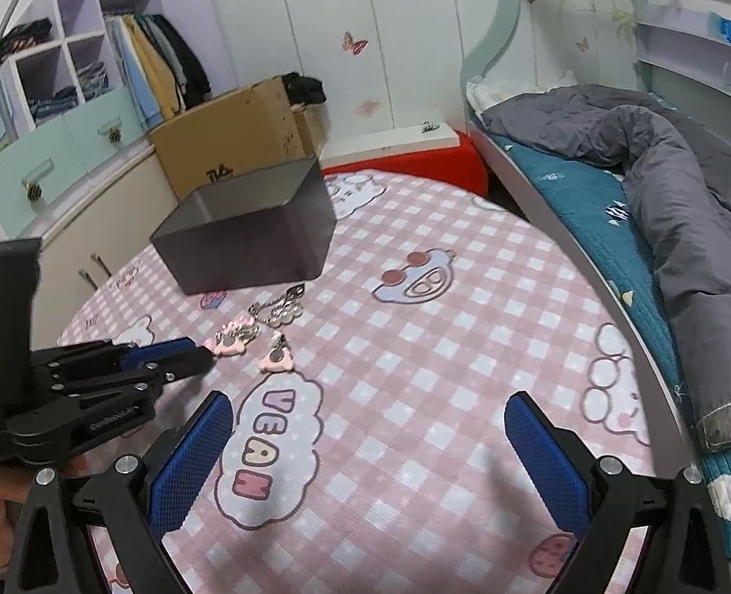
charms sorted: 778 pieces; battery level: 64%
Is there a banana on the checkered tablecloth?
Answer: No, there is no banana on the tablecloth.
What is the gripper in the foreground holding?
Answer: Nothing
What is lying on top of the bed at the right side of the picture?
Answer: A grey quilt
How far back from the lens is the spot at column 588, row 111?
Answer: 94.0 centimeters.
Give me the depth of the white cabinet near column 95, row 239.
Answer: 72.0 centimeters.
Estimate depth: the red seat near column 450, row 162.
Answer: 135.8 centimeters.
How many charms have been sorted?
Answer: 778 pieces have been sorted.
How far back from the lens is the separate pink charm near column 278, row 359?
Answer: 20.2 centimeters.
